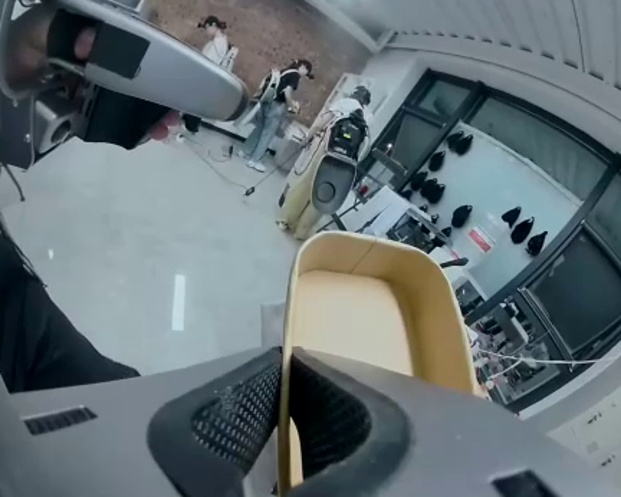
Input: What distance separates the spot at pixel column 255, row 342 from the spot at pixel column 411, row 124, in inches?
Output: My estimate is 156.5 inches.
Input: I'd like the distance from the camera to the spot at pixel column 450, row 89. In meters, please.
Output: Approximately 2.733 meters.
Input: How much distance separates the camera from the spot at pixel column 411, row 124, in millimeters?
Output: The depth is 3309 millimeters.
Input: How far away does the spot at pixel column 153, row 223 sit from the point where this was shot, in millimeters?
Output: The camera is 1530 millimeters from the spot at pixel column 153, row 223.
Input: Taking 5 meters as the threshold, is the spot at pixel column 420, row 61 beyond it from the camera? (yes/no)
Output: no
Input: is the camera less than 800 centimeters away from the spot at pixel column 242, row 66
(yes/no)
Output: yes
